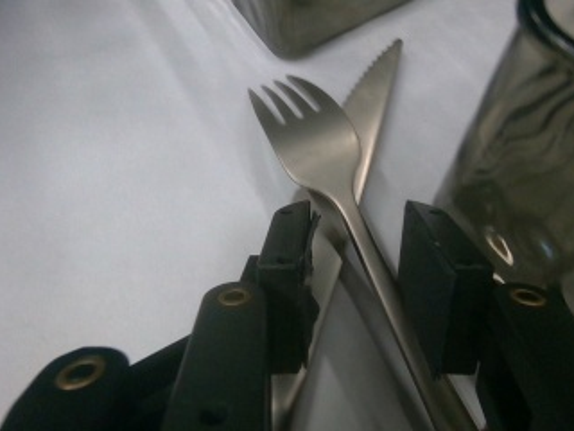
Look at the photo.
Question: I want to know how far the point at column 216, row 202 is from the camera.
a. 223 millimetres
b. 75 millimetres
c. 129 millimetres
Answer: c.

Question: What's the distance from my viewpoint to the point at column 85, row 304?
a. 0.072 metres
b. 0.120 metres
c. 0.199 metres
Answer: b.

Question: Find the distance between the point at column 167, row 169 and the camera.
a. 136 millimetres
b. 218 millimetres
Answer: a.

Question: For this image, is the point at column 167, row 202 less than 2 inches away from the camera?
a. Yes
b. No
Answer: b.

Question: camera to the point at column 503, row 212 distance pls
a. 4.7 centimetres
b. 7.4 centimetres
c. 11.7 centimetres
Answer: b.

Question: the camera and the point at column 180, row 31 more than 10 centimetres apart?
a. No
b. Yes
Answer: b.

